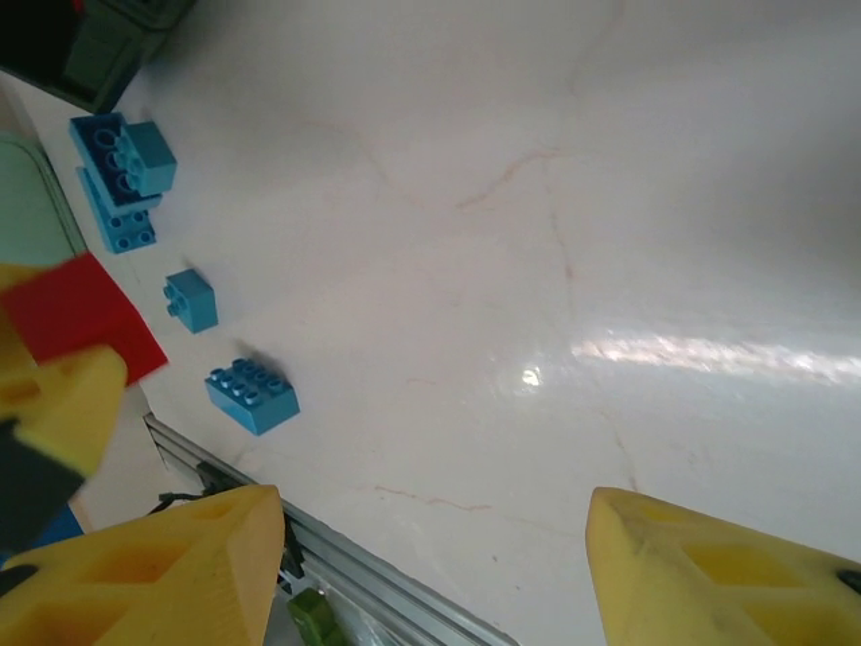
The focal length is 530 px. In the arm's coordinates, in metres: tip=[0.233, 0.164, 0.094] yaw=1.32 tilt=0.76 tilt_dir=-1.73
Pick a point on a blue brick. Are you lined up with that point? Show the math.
Blue brick: pixel (129, 232)
Spot straight below the gripper: (642, 333)
Offset right in the picture: about -0.376 m
Offset up in the picture: about -0.063 m, ignoring height (the point only appears above the landing spot because of the viewpoint)
Picture right, in the arm's axes = (cos(yaw), sin(yaw)) = (cos(1.32), sin(1.32)) = (0.248, 0.969)
Picture up, in the arm's axes = (-sin(yaw), cos(yaw)) = (-0.969, 0.248)
Move = offset right * picture right + offset up * picture up = -0.376 * (0.248, 0.969) + (-0.063) * (-0.969, 0.248) = (-0.032, -0.380) m
New position = tip + move = (0.233, 0.164) + (-0.032, -0.380) = (0.201, -0.216) m
Distance to move = sqrt((-0.032)^2 + (-0.380)^2) = 0.381 m
Lined up (within 0.02 m)? 0.381 >= 0.02, so no
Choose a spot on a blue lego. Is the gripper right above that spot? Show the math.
Blue lego: pixel (256, 396)
Spot straight below the gripper: (642, 333)
Offset right in the picture: about -0.208 m
Offset up in the picture: about -0.123 m
Picture right, in the arm's axes = (cos(yaw), sin(yaw)) = (cos(1.32), sin(1.32)) = (0.248, 0.969)
Picture up, in the arm's axes = (-sin(yaw), cos(yaw)) = (-0.969, 0.248)
Move = offset right * picture right + offset up * picture up = -0.208 * (0.248, 0.969) + (-0.123) * (-0.969, 0.248) = (0.068, -0.232) m
New position = tip + move = (0.233, 0.164) + (0.068, -0.232) = (0.301, -0.068) m
Distance to move = sqrt(0.068^2 + (-0.232)^2) = 0.242 m
Lined up (within 0.02 m)? 0.242 >= 0.02, so no
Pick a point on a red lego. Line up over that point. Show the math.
Red lego: pixel (73, 308)
Spot straight below the gripper: (642, 333)
Offset right in the picture: about -0.143 m
Offset up in the picture: about -0.006 m, ignoring height (the point only appears above the landing spot because of the viewpoint)
Picture right, in the arm's axes = (cos(yaw), sin(yaw)) = (cos(1.32), sin(1.32)) = (0.248, 0.969)
Picture up, in the arm's axes = (-sin(yaw), cos(yaw)) = (-0.969, 0.248)
Move = offset right * picture right + offset up * picture up = -0.143 * (0.248, 0.969) + (-0.006) * (-0.969, 0.248) = (-0.030, -0.140) m
New position = tip + move = (0.233, 0.164) + (-0.030, -0.140) = (0.203, 0.024) m
Distance to move = sqrt((-0.030)^2 + (-0.140)^2) = 0.143 m
Lined up already (within 0.02 m)? 0.143 >= 0.02, so no
